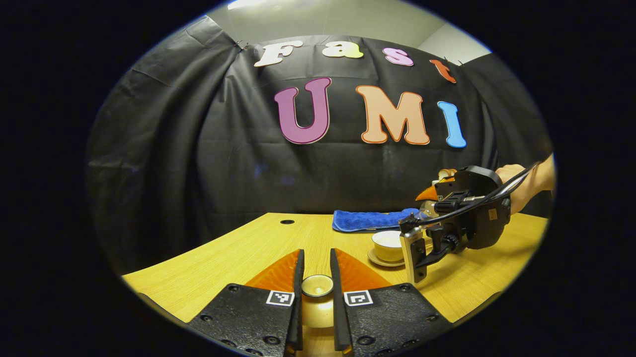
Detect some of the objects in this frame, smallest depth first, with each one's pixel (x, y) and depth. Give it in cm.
1. white cup: [387, 243]; 23.5 cm
2. blue towel: [343, 221]; 46.6 cm
3. orange letter: [379, 108]; 56.4 cm
4. purple letter: [285, 98]; 60.6 cm

